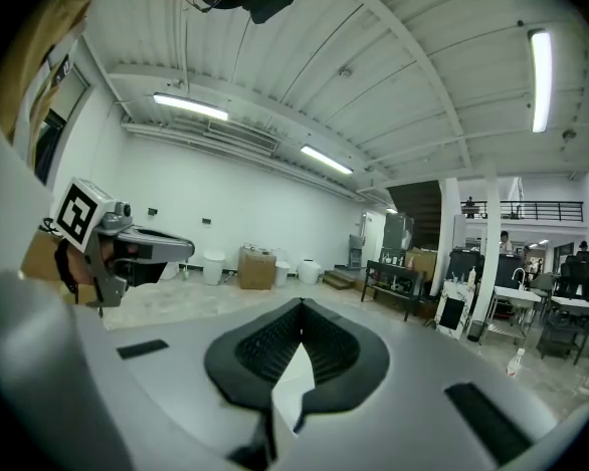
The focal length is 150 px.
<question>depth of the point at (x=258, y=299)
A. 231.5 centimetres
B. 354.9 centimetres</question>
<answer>A. 231.5 centimetres</answer>
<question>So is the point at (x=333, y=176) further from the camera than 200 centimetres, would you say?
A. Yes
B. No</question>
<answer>A. Yes</answer>
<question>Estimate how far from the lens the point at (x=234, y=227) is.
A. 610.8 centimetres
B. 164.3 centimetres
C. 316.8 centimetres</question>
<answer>C. 316.8 centimetres</answer>
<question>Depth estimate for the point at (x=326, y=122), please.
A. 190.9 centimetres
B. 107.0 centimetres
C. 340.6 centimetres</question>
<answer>A. 190.9 centimetres</answer>
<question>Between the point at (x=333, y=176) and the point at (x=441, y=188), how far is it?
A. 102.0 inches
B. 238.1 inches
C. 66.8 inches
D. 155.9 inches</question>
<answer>A. 102.0 inches</answer>
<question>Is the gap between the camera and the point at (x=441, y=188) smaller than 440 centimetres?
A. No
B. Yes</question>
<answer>B. Yes</answer>
